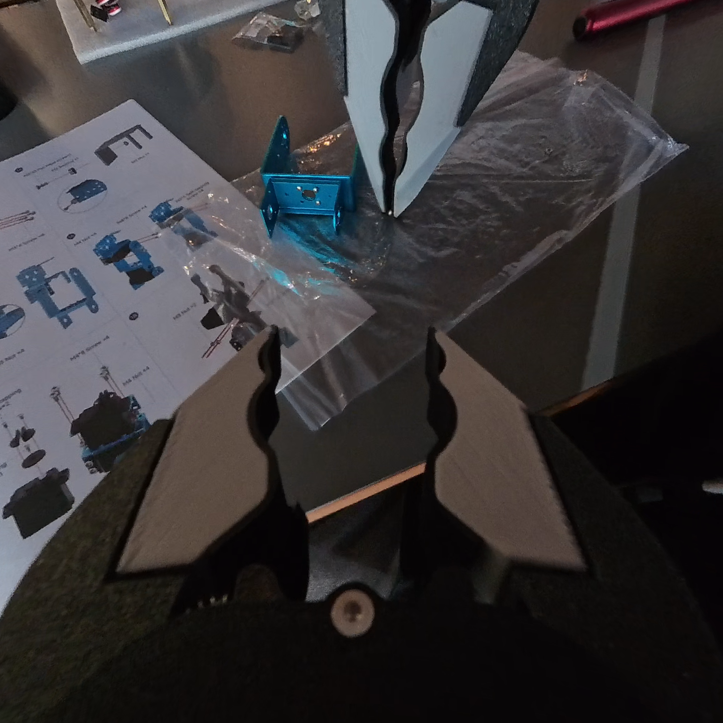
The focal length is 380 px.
Prompt: Who's closer to the camera, the spot at pixel (428, 35) or the spot at pixel (198, 372)?
Response: the spot at pixel (428, 35)

Prompt: How far does the spot at pixel (161, 203) lie from the point of view of this shot?
Response: 25.5 centimetres

Prompt: Given 8 centimetres, is the spot at pixel (34, 436) nearer the camera than that?
Response: no

Prompt: which one closer to camera, the spot at pixel (417, 134) or the spot at pixel (306, 148)?
Response: the spot at pixel (417, 134)

Prompt: The spot at pixel (436, 443) — depth?
Response: 17.5 centimetres

